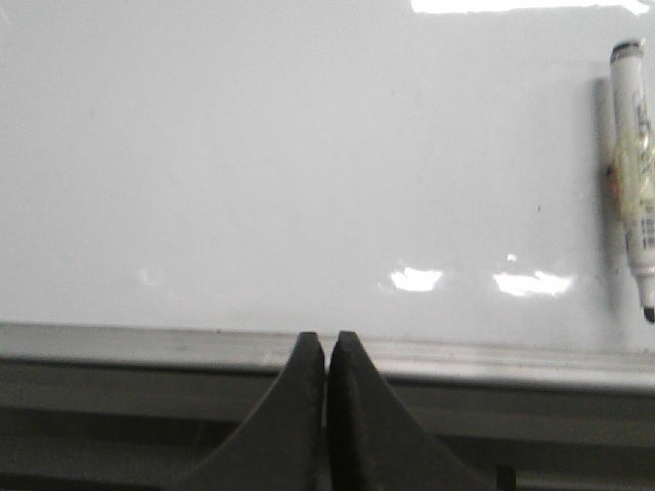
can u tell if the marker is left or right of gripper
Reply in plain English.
Going by the photo, right.
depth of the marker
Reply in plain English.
25.2 centimeters or so.
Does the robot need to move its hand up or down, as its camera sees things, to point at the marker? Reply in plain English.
It's up.
